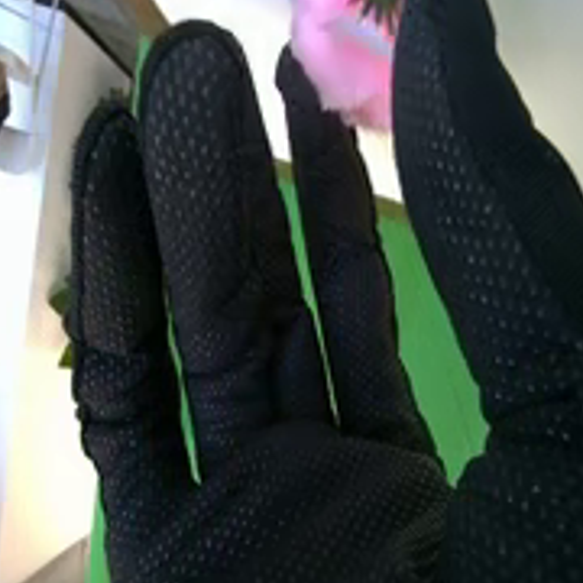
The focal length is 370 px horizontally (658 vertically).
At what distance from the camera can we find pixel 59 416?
2503 mm

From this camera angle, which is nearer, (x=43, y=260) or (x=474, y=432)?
(x=474, y=432)

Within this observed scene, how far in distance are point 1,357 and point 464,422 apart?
254.1 centimetres

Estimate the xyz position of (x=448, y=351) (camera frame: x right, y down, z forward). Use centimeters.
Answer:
(27.9, 6.0, 64.4)

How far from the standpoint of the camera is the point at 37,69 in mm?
2101

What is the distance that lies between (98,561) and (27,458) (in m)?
2.042

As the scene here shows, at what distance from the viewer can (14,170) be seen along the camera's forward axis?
2135mm

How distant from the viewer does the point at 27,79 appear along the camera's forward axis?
6.798 feet

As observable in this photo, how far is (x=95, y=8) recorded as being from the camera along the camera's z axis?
2.125m

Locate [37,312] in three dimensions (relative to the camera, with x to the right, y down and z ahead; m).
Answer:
(-1.540, 0.072, 2.218)

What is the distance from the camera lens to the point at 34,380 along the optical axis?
7.466ft

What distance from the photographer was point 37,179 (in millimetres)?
2155

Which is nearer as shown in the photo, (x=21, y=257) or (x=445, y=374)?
(x=445, y=374)

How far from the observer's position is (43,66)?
2.122m

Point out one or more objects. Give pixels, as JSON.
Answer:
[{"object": "pink flower", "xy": [338, 43]}]

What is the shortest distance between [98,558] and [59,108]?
195.1 cm

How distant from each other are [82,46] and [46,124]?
1.164ft
